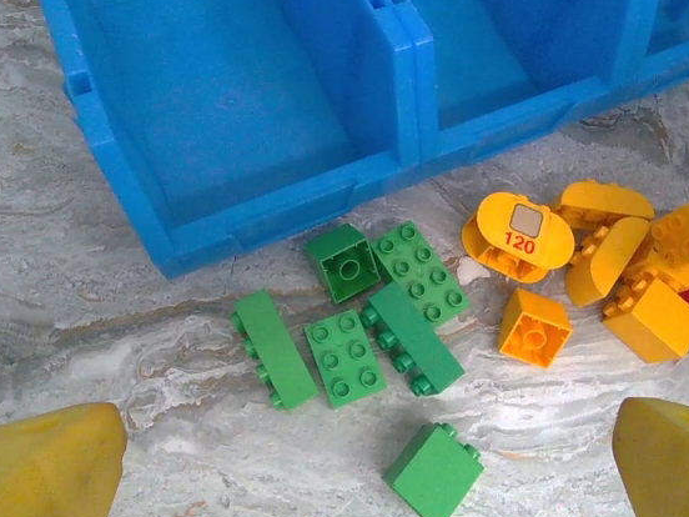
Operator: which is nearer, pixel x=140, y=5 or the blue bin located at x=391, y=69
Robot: the blue bin located at x=391, y=69
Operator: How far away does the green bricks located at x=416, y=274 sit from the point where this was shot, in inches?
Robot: 11.5 inches
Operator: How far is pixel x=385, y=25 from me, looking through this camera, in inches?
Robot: 9.1 inches
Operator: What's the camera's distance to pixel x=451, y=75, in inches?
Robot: 14.2 inches
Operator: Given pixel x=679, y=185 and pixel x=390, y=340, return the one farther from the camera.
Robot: pixel x=679, y=185
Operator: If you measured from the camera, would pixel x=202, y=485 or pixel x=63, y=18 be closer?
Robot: pixel x=63, y=18
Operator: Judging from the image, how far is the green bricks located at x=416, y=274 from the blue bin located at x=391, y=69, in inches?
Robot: 4.6 inches
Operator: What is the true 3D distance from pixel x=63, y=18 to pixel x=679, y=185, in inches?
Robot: 15.8 inches
